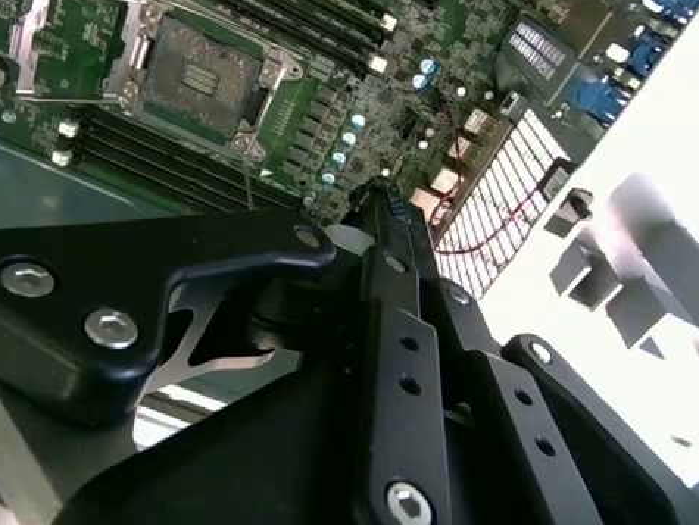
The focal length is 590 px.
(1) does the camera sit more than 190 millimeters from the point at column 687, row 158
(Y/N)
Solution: Y
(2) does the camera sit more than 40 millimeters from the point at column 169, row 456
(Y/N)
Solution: Y
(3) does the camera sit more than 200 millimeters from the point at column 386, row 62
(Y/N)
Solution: Y
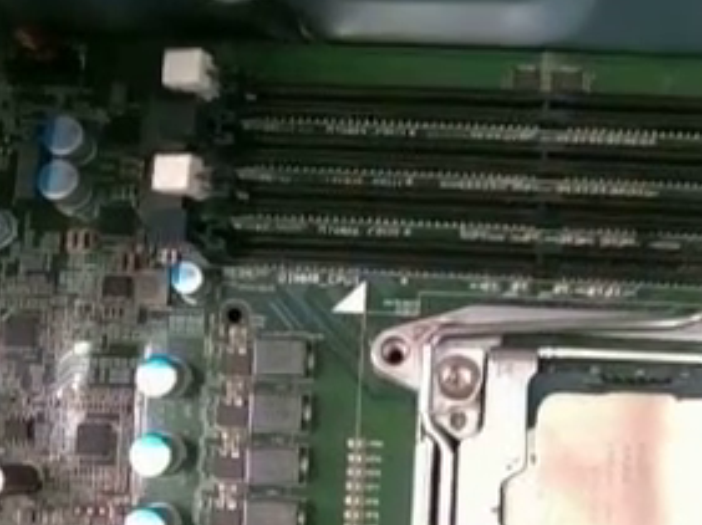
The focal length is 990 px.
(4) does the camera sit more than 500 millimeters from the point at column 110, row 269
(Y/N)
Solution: N
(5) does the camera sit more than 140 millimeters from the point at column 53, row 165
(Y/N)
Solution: Y
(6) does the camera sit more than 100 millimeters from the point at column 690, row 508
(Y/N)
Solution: Y
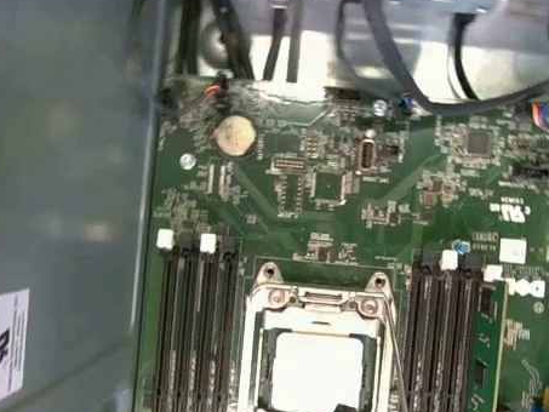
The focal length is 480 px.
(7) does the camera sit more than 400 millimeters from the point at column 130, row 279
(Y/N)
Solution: N
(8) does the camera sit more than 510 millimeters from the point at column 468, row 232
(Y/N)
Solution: N
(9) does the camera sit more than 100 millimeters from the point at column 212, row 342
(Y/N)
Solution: Y
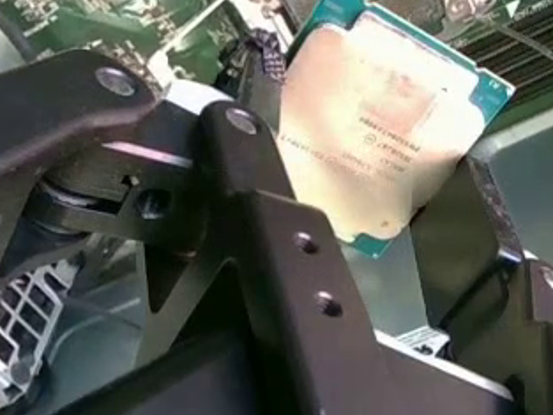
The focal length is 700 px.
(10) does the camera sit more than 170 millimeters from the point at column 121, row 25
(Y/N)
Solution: Y
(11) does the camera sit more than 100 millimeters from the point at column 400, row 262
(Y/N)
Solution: Y
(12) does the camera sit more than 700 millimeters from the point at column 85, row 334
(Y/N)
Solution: N
